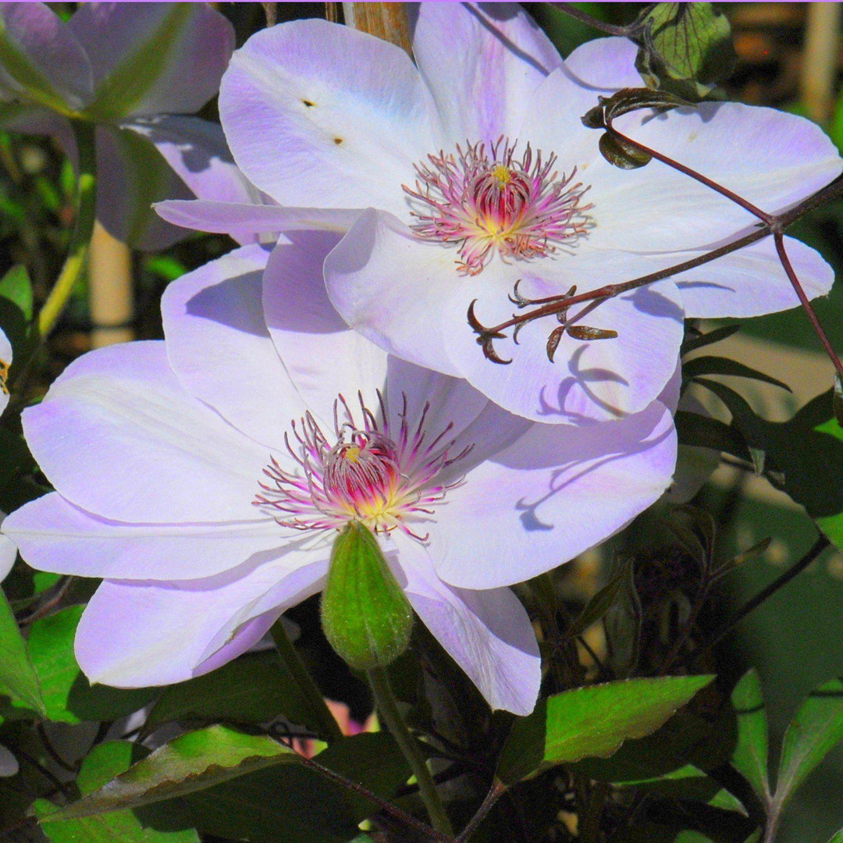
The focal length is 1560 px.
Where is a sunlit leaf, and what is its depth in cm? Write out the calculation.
Location: (592, 722)
Edge pixels: (499, 759), (712, 676)
Apparent size = √((712 − 499)² + (759 − 676)²) = 229 px
Real size ≈ 5.4 cm
Distance = focal length × real size ÷ apparent size = 1560 × 5.4 ÷ 229 = 36.8 cm
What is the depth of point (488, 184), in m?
0.402
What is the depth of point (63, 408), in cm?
39.0
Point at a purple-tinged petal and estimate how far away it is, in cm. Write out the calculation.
Location: (552, 497)
Edge pixels: (434, 561), (675, 432)
Apparent size = √((675 − 434)² + (561 − 432)²) = 273 px
Real size ≈ 6.2 cm
Distance = focal length × real size ÷ apparent size = 1560 × 6.2 ÷ 273 = 35.4 cm
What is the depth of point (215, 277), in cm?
40.7
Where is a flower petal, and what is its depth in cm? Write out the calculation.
Location: (177, 624)
Edge pixels: (76, 654), (324, 573)
Apparent size = √((324 − 76)² + (654 − 573)²) = 261 px
Real size ≈ 6.0 cm
Distance = focal length × real size ÷ apparent size = 1560 × 6.0 ÷ 261 = 35.9 cm
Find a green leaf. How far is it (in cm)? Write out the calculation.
Location: (181, 771)
Edge pixels: (44, 819), (290, 748)
Apparent size = √((290 − 44)² + (819 − 748)²) = 256 px
Real size ≈ 5.7 cm
Distance = focal length × real size ÷ apparent size = 1560 × 5.7 ÷ 256 = 34.7 cm
